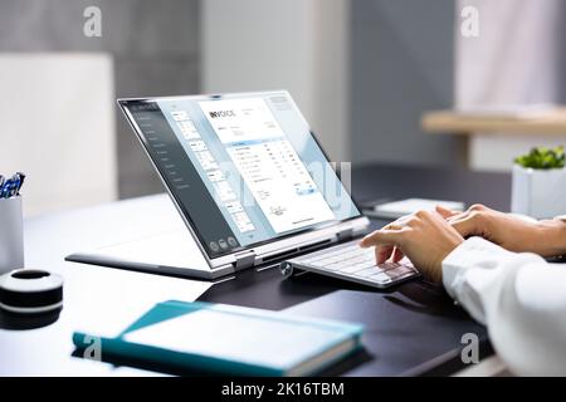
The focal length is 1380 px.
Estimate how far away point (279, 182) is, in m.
1.386
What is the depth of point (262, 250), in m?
1.332
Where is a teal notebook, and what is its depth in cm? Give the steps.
Position in the image: (229, 341)
Edges: (73, 336), (360, 343)
Size in pixels = √((360 − 73)² + (343 − 336)²) = 287 px
Real size ≈ 22.0 cm
Distance = focal length × real size / size in pixels = 1380 × 22.0 / 287 = 105.8 cm
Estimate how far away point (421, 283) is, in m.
1.271
